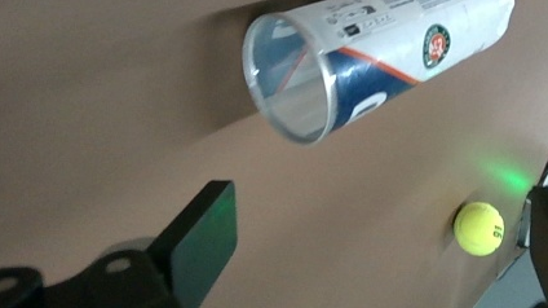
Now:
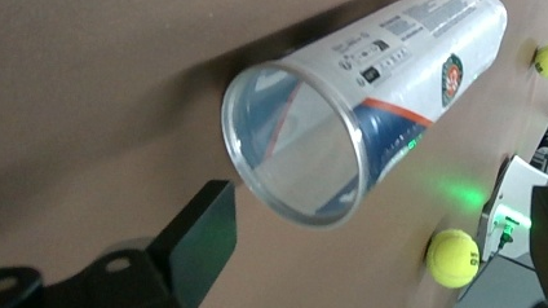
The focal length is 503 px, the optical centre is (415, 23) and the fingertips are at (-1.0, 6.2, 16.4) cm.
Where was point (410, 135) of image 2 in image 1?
[387, 85]
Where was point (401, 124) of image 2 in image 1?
[375, 74]
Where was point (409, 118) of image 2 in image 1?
[384, 70]
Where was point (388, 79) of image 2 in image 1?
[367, 36]
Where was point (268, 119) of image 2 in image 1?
[283, 62]
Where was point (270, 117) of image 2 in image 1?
[285, 60]
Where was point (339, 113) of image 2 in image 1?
[315, 55]
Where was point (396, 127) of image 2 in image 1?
[369, 75]
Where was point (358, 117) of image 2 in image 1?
[331, 60]
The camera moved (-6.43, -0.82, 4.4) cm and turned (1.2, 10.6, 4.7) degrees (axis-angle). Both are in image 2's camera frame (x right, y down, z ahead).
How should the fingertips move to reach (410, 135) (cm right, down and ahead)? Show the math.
Same point in image 1: (387, 85)
Lens distortion: small
With the camera's turn undone = (387, 85) rotated by (-1.2, -10.6, -4.7) degrees = (297, 104)
Disparity in x = 297 - 410 = -113 px
Pixels from centre = 297 - 415 = -118 px
Depth = (focal length · move right - pixels from centre · move ahead) / disparity = (503 · (-6.43) - (-118) · 4.4) / (-113) = (-3234.29 - (-519.2)) / (-113) = -2715.09 / (-113) = 24.0 cm
Right of the camera = (x - centre x) · depth / focal length = (410 - 415) · 24.0 / 503 = -0.2 cm
Down from the camera = (y - centre y) · depth / focal length = (135 - 23) · 24.0 / 503 = 5.3 cm
From the fingertips = (right, down, depth) - fingertips = (-0.2, 5.3, 24.0) - (-1.0, 6.2, 16.4) = (0.8, -0.9, 7.6) cm
Is that point where the fingertips would close? no
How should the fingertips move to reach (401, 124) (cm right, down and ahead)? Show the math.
Same point in image 1: (375, 74)
Lens distortion: small
With the camera's turn undone = (375, 74) rotated by (-1.2, -10.6, -4.7) degrees = (284, 94)
Disparity in x = 284 - 401 = -117 px
Pixels from centre = 284 - 415 = -131 px
Depth = (focal length · move right - pixels from centre · move ahead) / disparity = (503 · (-6.43) - (-131) · 4.4) / (-117) = (-3234.29 - (-576.4)) / (-117) = -2657.89 / (-117) = 22.7 cm
Right of the camera = (x - centre x) · depth / focal length = (401 - 415) · 22.7 / 503 = -0.6 cm
Down from the camera = (y - centre y) · depth / focal length = (124 - 23) · 22.7 / 503 = 4.6 cm
From the fingertips = (right, down, depth) - fingertips = (-0.6, 4.6, 22.7) - (-1.0, 6.2, 16.4) = (0.4, -1.6, 6.3) cm
Is that point where the fingertips would close? no
